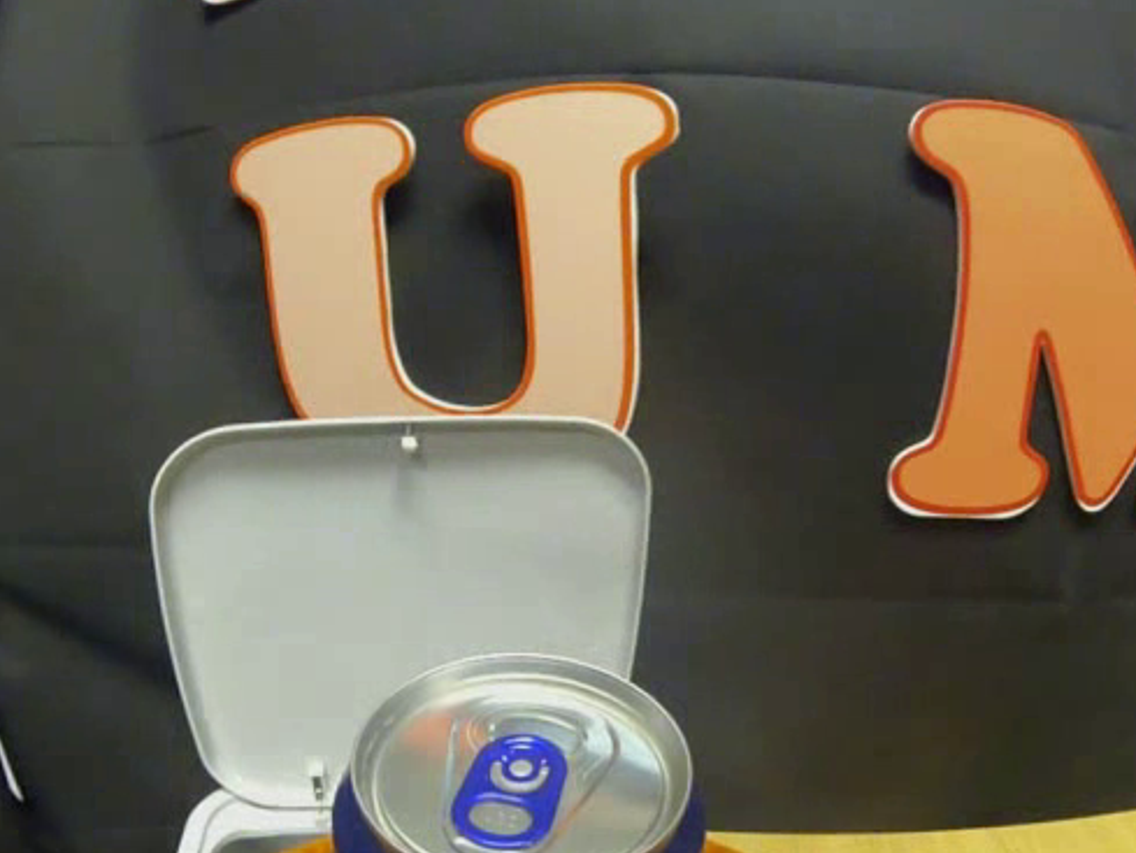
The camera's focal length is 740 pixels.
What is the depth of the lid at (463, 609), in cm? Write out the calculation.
Real size ≈ 23.3 cm
Endpoints: (162, 614), (638, 607)
Apparent size = √((638 − 162)² + (614 − 607)²) = 476 px
Depth = focal length × real size ÷ apparent size = 740 × 23.3 ÷ 476 = 36.2 cm
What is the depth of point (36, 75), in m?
0.541
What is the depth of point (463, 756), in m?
0.106
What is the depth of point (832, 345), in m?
0.510
